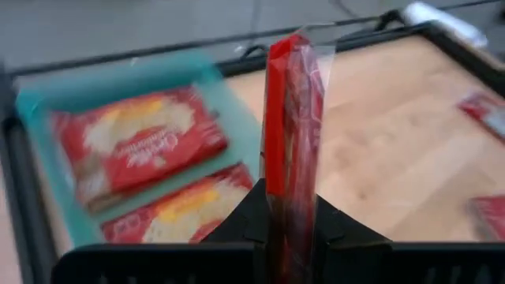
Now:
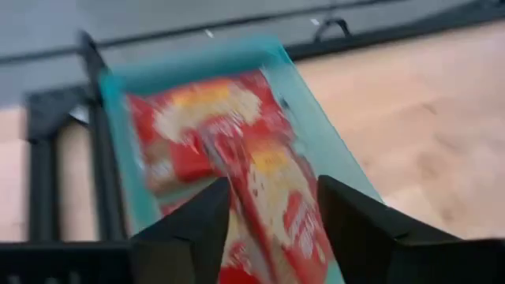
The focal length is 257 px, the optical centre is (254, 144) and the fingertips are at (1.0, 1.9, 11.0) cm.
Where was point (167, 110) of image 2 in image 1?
[98, 126]
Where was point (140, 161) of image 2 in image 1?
[70, 178]
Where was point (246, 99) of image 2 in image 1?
[180, 111]
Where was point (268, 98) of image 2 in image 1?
[201, 109]
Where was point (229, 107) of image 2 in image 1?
[163, 120]
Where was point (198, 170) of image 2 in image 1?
[135, 181]
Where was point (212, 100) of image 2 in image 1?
[146, 114]
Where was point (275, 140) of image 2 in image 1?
[210, 145]
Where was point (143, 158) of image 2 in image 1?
[72, 174]
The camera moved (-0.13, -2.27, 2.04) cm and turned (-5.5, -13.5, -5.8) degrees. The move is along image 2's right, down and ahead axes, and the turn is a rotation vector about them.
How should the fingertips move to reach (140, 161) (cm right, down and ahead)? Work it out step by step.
Match in image 1: (70, 178)
Lens distortion: small
Corrected for the turn = (70, 178) rotated by (5.5, 13.5, 5.8) degrees = (149, 137)
Parallax in y = 137 - 161 = -24 px
Pixels from centre = 137 - 144 = -7 px
Depth = (focal length * move down - pixels from centre * move ahead) / parallax = (257 * (-2.27) - (-7) * 2.04) / (-24) = (-583.39 - (-14.28)) / (-24) = -569.11 / (-24) = 23.7 cm
Right of the camera = (x - centre x) * depth / focal length = (140 - 254) * 23.7 / 257 = -10.5 cm
Down from the camera = (y - centre y) * depth / focal length = (161 - 144) * 23.7 / 257 = 1.6 cm
Offset = (right, down, depth) - fingertips = (-10.5, 1.6, 23.7) - (1.0, 1.9, 11.0) = (-11.5, -0.3, 12.7) cm
If I closed now, would that point be between the fingertips? no
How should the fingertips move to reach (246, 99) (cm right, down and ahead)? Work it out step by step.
Match in image 1: (180, 111)
Lens distortion: small
Corrected for the turn = (180, 111) rotated by (5.5, 13.5, 5.8) degrees = (247, 83)
Parallax in y = 83 - 99 = -16 px
Pixels from centre = 83 - 144 = -61 px
Depth = (focal length * move down - pixels from centre * move ahead) / parallax = (257 * (-2.27) - (-61) * 2.04) / (-16) = (-583.39 - (-124.44)) / (-16) = -458.95 / (-16) = 28.7 cm
Right of the camera = (x - centre x) * depth / focal length = (246 - 254) * 28.7 / 257 = -0.9 cm
Down from the camera = (y - centre y) * depth / focal length = (99 - 144) * 28.7 / 257 = -5.0 cm
Offset = (right, down, depth) - fingertips = (-0.9, -5.0, 28.7) - (1.0, 1.9, 11.0) = (-1.9, -6.9, 17.7) cm
If I closed now, would that point be between the fingertips? no
